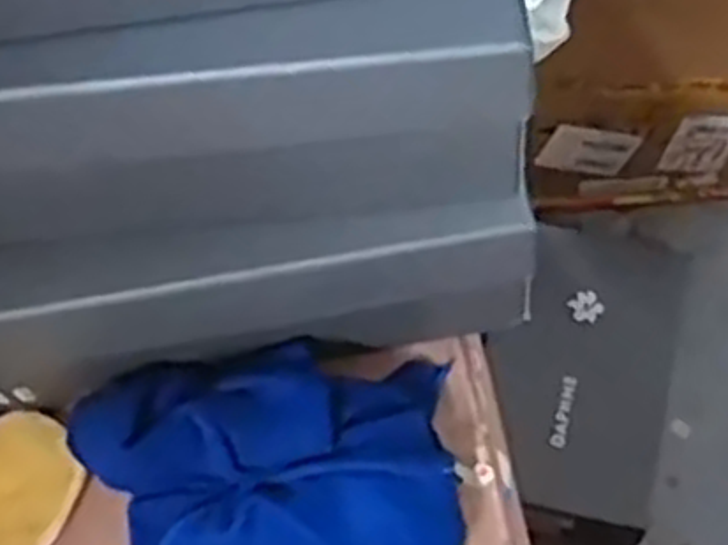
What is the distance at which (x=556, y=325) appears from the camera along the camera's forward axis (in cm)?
115.1

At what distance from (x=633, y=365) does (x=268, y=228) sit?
0.78 metres

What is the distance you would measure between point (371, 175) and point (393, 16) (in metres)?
0.07

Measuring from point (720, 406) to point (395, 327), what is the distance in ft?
2.52

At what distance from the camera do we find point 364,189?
44.3cm

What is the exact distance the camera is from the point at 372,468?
0.47m

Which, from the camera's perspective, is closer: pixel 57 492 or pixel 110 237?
pixel 110 237

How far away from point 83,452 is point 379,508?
0.12 m

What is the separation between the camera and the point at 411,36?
0.39 meters

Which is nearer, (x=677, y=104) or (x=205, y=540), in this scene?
(x=205, y=540)

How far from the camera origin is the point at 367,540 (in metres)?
0.47

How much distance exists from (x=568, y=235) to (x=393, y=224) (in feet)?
2.43

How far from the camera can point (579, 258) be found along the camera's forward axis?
1173 mm

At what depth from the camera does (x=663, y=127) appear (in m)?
1.18

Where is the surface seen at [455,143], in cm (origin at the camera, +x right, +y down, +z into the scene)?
(3.3, -4.6, 41.9)

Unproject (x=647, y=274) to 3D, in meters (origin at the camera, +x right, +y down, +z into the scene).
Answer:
(0.291, 0.003, 1.195)

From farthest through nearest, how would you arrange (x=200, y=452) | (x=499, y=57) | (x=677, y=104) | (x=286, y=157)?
(x=677, y=104)
(x=200, y=452)
(x=286, y=157)
(x=499, y=57)

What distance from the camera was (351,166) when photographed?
1.415 feet

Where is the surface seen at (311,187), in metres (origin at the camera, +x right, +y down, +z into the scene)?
(-0.019, -0.032, 0.442)

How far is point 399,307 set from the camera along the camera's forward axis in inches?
18.98

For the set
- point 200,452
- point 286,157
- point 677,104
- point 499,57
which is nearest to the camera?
point 499,57

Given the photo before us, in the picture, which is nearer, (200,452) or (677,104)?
(200,452)

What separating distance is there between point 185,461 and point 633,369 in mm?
765
